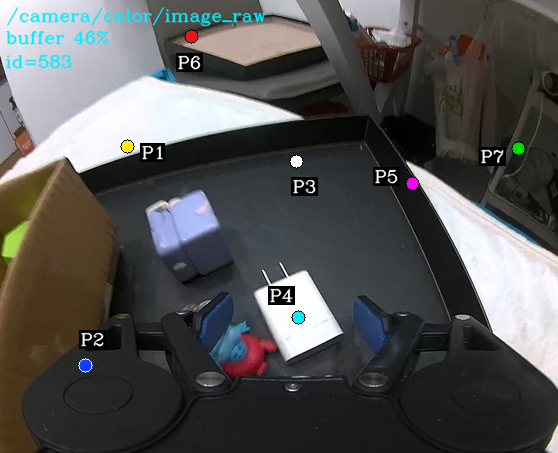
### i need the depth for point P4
5.7 in

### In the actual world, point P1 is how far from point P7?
26.7 in

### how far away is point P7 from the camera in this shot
14.6 in

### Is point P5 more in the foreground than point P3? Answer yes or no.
yes

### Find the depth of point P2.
2.0 in

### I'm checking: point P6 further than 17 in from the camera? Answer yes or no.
yes

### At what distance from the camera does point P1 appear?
13.0 in

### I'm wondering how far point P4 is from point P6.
29.9 in

